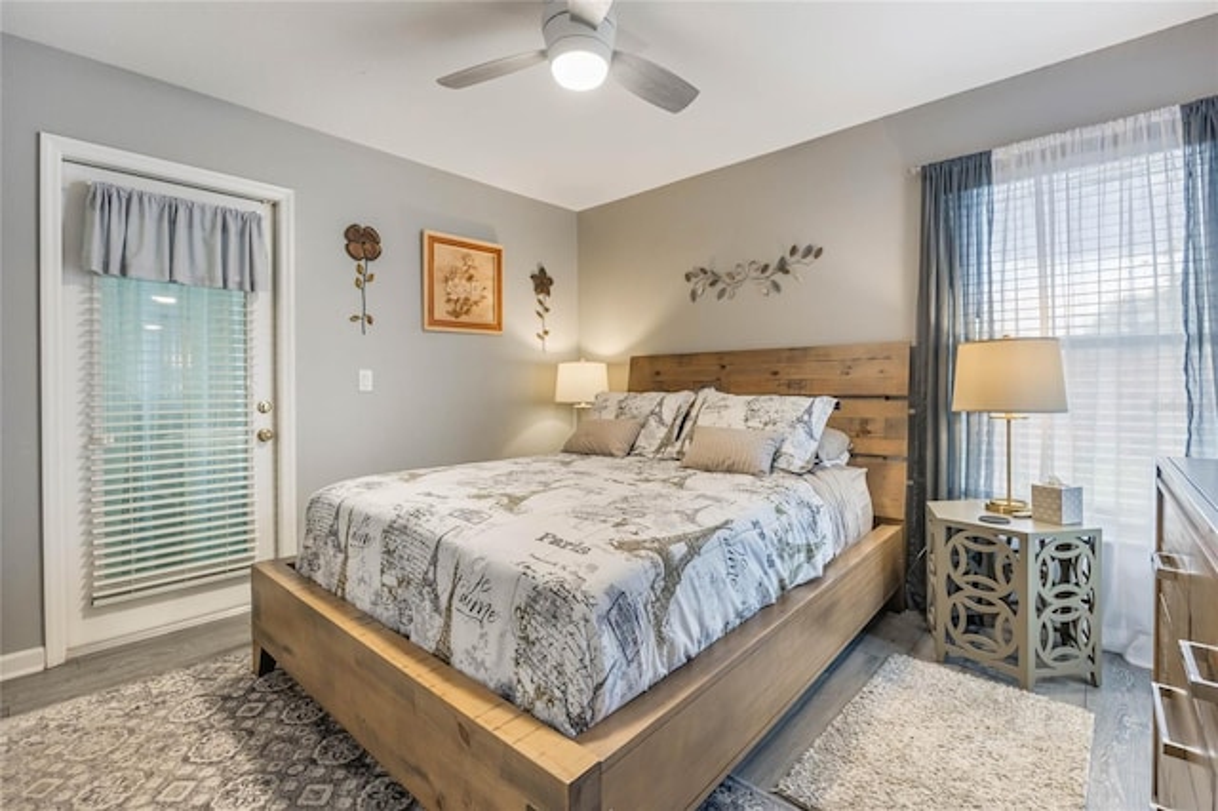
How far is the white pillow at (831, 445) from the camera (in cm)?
279.1
